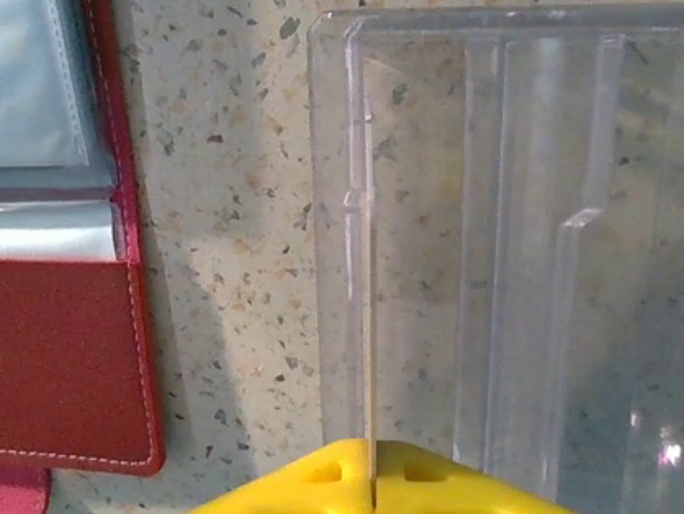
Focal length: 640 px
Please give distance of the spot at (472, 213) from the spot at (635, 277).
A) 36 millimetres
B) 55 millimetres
A) 36 millimetres
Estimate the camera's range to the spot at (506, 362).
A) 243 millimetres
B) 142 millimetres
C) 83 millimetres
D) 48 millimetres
B) 142 millimetres
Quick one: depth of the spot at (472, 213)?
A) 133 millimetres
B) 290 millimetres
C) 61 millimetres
A) 133 millimetres
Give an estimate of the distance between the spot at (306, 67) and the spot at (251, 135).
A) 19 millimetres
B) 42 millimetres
A) 19 millimetres
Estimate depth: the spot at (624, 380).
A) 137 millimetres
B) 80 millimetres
A) 137 millimetres
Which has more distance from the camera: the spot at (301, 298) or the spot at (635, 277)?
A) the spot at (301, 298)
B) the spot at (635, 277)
A) the spot at (301, 298)
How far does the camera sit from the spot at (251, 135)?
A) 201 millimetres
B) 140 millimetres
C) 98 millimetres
B) 140 millimetres
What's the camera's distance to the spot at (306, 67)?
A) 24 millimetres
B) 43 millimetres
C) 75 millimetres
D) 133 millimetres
D) 133 millimetres
